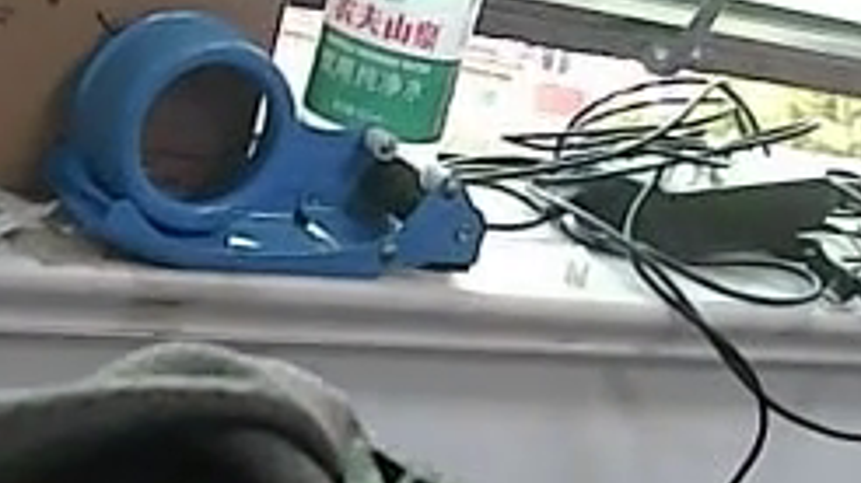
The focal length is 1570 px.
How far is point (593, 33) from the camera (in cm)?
88.5
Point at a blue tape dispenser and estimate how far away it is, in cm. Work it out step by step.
Pixel: (327, 201)
Opposite edges: (77, 73), (371, 275)
Apparent size = sqrt((371 - 77)^2 + (275 - 73)^2) = 357 px
Real size ≈ 12.7 cm
Depth = focal length * real size / apparent size = 1570 * 12.7 / 357 = 55.9 cm
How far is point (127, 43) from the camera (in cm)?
52.4
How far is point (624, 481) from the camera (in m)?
0.667
